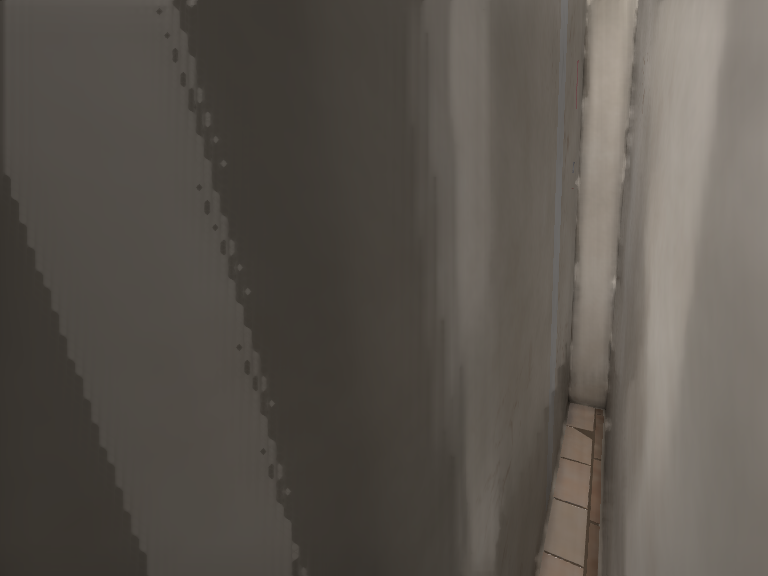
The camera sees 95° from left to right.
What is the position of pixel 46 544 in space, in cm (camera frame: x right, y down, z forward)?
(-8.0, 6.1, 8.4)

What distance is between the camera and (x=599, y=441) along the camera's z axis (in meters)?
1.361

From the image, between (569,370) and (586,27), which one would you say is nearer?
(586,27)

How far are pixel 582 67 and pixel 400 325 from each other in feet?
4.778

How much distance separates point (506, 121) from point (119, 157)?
42.0 cm

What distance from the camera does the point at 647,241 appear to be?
42.6 centimetres

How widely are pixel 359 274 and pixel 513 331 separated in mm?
398

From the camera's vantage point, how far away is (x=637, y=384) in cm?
42.5

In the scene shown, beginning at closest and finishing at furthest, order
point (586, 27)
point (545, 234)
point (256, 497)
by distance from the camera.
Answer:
point (256, 497) < point (545, 234) < point (586, 27)

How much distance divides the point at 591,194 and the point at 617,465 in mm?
1043

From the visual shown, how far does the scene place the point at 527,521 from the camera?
0.758 m

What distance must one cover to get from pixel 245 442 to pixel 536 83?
2.096ft

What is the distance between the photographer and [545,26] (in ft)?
1.941

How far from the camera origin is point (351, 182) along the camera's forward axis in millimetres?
174

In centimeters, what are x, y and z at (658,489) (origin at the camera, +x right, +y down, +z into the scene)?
(19.5, 14.3, 25.1)

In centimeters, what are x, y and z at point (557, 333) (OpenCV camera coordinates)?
(51.7, 13.6, 105.4)

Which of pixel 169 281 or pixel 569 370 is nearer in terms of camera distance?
pixel 169 281

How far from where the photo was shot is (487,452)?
433mm

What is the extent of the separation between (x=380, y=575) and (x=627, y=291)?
0.721 m

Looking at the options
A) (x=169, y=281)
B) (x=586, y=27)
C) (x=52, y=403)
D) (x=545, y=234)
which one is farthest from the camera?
(x=586, y=27)

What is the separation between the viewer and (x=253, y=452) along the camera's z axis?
0.438 ft

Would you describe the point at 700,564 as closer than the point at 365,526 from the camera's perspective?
Yes

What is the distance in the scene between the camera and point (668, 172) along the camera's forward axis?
0.305m
